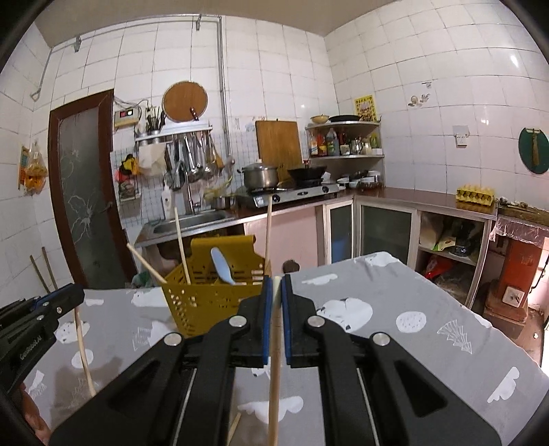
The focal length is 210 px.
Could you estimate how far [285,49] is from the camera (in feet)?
5.400

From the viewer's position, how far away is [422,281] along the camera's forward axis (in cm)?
37.1

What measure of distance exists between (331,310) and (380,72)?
218.7 cm

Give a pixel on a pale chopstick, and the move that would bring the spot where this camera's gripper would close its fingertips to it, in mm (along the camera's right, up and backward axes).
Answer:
(274, 387), offset (-1, -51, 40)

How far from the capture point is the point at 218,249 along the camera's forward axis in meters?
0.314

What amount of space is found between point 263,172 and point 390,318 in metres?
1.212

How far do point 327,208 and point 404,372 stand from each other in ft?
4.796

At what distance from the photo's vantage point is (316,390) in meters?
0.200

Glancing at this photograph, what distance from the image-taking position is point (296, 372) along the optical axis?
233mm

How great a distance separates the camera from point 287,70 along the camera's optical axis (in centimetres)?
171.3

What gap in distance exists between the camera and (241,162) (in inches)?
65.91

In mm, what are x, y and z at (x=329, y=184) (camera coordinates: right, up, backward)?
(424, 322, -1596)

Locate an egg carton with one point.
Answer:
[475, 195]

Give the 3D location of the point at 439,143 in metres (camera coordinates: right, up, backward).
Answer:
(1.344, 0.668, -1.251)

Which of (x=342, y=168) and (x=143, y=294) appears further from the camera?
(x=342, y=168)

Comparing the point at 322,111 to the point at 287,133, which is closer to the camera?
the point at 287,133

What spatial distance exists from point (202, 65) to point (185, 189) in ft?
3.583

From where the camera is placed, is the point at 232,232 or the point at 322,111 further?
the point at 322,111

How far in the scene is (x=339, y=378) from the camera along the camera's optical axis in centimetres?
4.3
